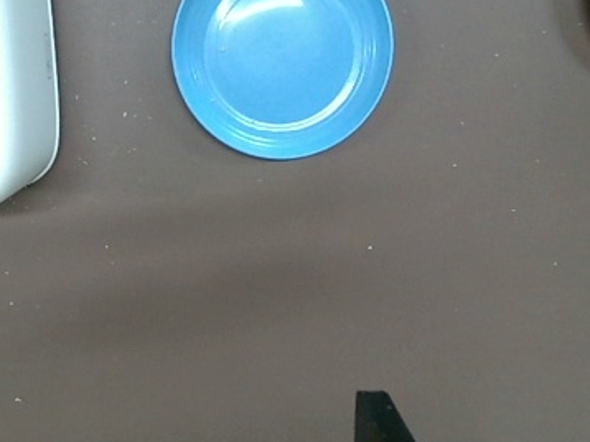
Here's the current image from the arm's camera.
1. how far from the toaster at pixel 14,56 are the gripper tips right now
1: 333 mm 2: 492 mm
1: 333 mm
